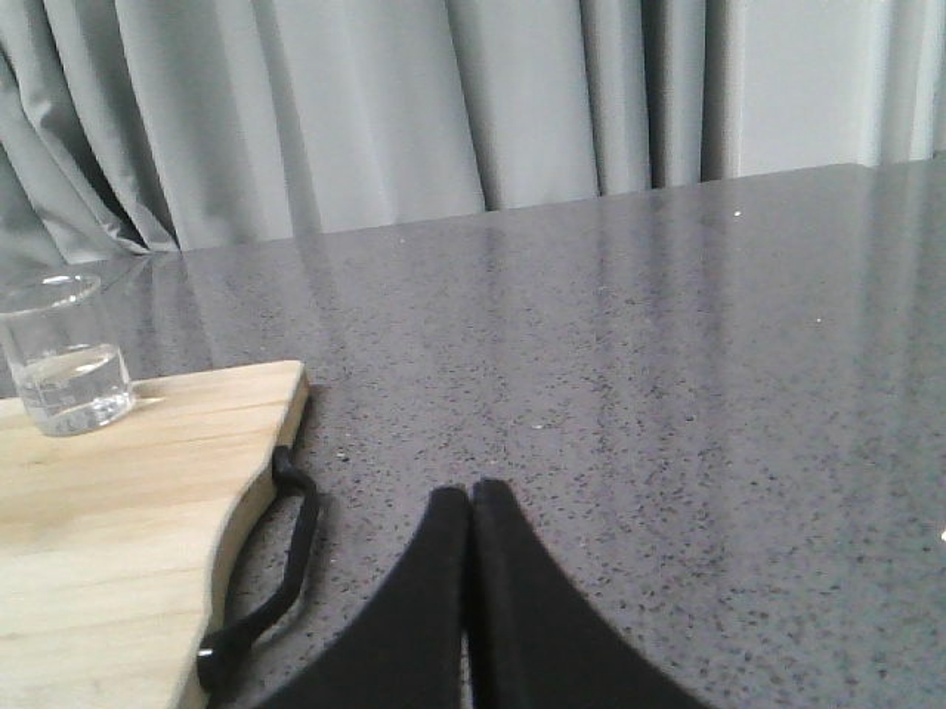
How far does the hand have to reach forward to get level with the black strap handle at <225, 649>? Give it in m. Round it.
About 0.06m along the axis.
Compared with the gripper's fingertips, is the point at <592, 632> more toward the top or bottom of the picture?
The point at <592, 632> is nearer the bottom of the picture than the gripper's fingertips.
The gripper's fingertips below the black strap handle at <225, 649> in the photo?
No.
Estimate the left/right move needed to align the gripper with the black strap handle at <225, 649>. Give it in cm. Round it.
7cm left or so.
